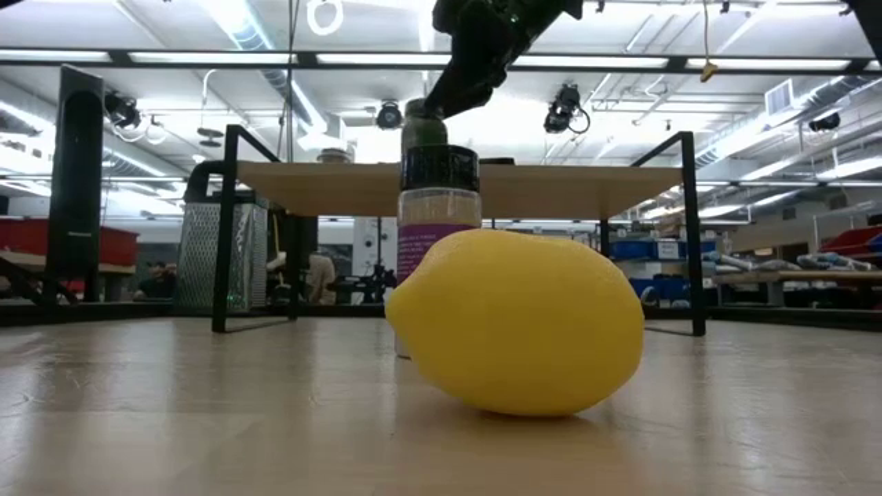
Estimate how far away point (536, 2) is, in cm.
49.7
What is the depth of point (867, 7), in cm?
41.5
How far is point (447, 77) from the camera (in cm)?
48.3
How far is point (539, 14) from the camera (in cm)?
50.2
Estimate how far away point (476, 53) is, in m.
0.461
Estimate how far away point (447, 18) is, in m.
0.517
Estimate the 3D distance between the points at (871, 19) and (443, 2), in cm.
40.9
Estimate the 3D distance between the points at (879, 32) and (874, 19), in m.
0.013
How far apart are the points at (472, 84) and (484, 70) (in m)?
0.019
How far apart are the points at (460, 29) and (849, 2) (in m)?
0.382
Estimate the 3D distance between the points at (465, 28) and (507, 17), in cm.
5.2
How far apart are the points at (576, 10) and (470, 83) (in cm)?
16.1
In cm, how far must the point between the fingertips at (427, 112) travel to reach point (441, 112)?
3.3
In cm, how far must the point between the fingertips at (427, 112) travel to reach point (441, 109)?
3.5
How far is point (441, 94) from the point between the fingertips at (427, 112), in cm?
4.0
